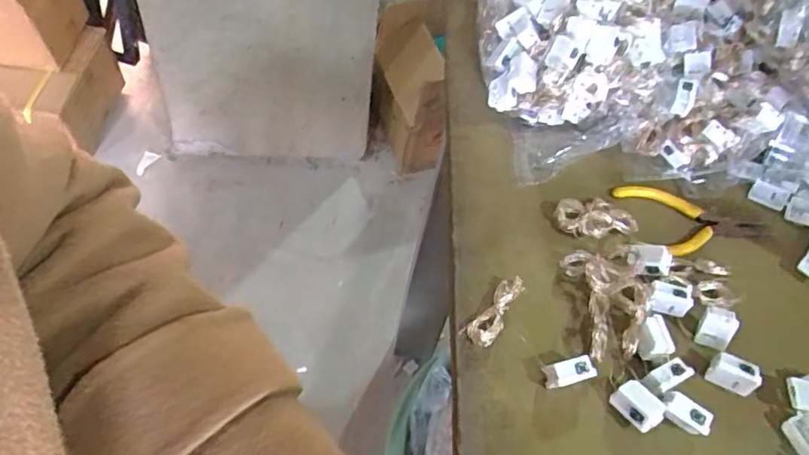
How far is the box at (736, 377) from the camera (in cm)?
35.8
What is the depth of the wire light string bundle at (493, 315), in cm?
36.7
